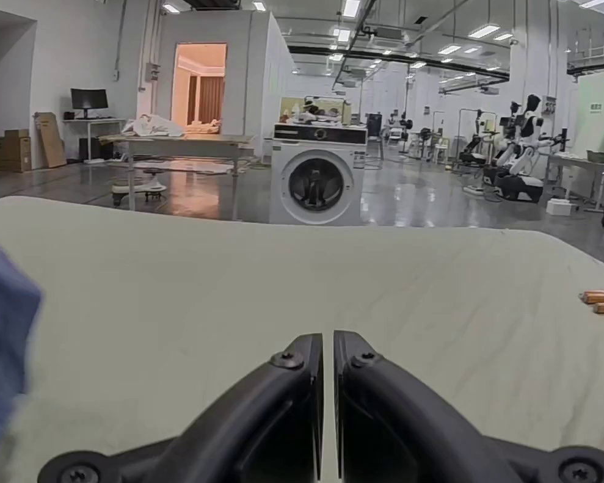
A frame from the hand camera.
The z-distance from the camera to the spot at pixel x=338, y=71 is 24.6 feet.
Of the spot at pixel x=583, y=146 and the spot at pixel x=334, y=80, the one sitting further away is the spot at pixel x=334, y=80.
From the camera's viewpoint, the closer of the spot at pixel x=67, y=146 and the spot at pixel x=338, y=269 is the spot at pixel x=338, y=269.
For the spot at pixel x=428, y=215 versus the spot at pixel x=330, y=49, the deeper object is the spot at pixel x=330, y=49.
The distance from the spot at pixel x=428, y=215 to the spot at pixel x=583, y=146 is 10.5 feet.
